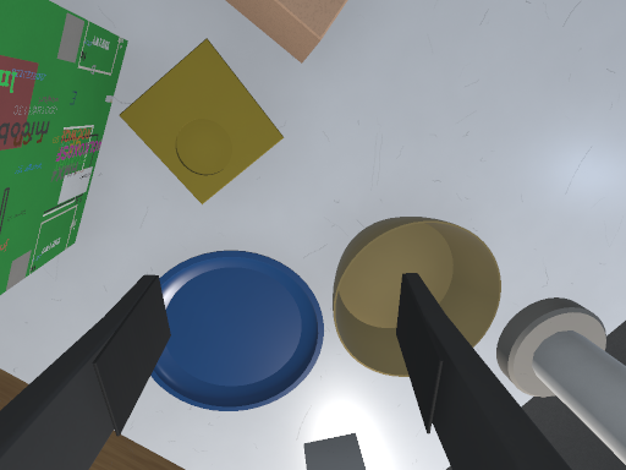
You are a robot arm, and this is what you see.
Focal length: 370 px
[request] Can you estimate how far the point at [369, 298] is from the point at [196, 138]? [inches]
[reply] 6.8 inches.
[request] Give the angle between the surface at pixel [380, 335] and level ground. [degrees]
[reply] 74°.
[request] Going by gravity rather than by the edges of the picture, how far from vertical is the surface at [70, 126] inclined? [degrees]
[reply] 0°.
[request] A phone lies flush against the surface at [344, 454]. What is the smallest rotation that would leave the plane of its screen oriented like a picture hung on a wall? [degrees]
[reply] 0°.
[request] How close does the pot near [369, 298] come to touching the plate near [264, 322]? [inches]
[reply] 0.5 inches.
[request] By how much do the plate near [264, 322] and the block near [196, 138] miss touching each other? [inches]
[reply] 1.5 inches.
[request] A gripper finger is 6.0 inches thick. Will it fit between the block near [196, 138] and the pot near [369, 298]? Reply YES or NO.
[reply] NO.
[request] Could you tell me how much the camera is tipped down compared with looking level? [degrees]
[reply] 70°.
